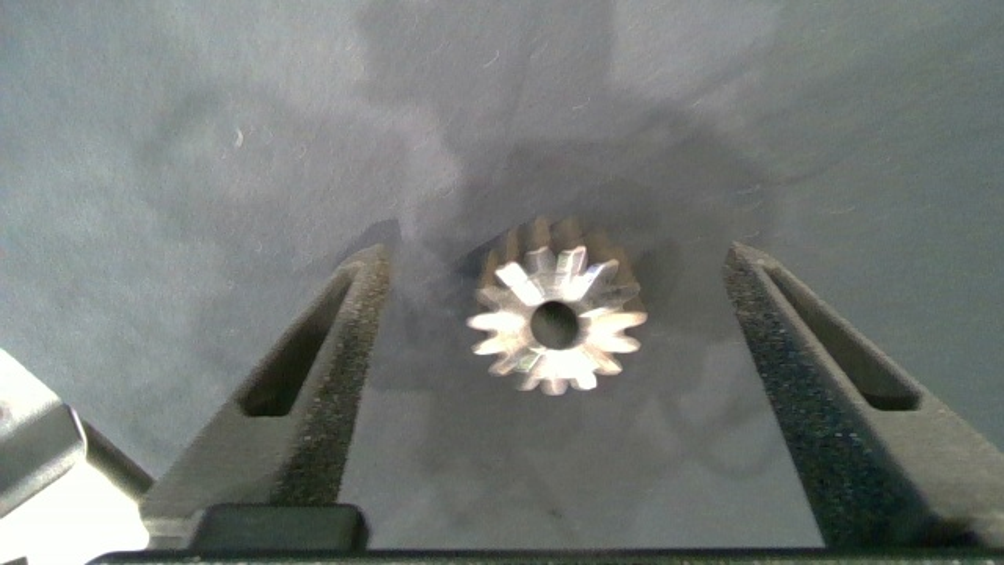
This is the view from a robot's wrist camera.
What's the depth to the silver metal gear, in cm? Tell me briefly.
It's about 12.8 centimeters away.
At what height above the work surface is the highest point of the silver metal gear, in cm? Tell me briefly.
It reaches 2.7 centimeters.
